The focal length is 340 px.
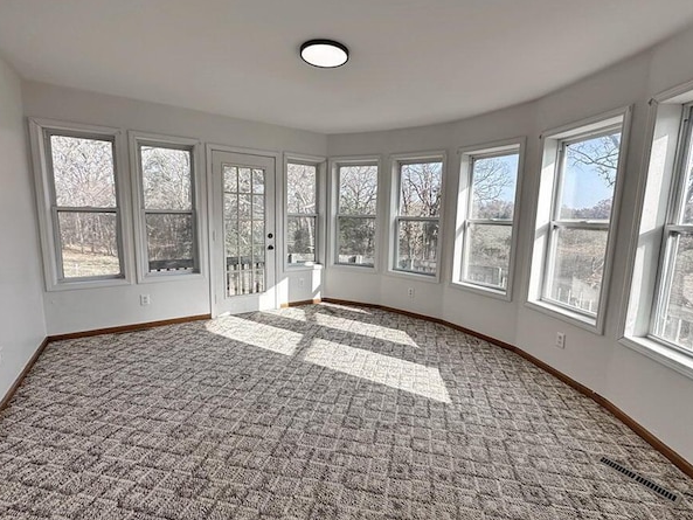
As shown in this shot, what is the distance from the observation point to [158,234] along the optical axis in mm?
3898

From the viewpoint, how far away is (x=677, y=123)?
208cm

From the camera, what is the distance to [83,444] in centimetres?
199

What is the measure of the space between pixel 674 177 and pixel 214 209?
13.7 feet

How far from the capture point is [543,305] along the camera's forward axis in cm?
307

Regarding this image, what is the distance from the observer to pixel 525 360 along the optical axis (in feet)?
10.6

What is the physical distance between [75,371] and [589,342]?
4.11 metres

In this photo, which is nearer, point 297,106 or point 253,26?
point 253,26

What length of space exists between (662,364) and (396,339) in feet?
7.17

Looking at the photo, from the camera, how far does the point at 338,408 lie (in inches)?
94.7

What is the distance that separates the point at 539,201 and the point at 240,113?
3.31 m

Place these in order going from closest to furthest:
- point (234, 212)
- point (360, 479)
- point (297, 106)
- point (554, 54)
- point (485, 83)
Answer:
point (360, 479), point (554, 54), point (485, 83), point (297, 106), point (234, 212)

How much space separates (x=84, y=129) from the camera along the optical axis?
131 inches

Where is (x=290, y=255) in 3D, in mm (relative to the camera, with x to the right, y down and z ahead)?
(-803, -68, 4943)

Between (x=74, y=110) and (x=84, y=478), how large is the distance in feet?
10.5

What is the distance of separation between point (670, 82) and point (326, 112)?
282 cm

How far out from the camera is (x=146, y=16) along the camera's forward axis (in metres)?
1.97

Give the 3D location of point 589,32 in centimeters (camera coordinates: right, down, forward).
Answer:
(142, -133, 196)

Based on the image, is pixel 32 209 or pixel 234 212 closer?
pixel 32 209

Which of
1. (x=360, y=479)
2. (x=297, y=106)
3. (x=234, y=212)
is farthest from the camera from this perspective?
(x=234, y=212)

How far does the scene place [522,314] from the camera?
10.9 ft

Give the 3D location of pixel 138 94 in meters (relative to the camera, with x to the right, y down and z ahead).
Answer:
(-2.02, -1.61, 3.34)

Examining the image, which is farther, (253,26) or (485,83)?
(485,83)
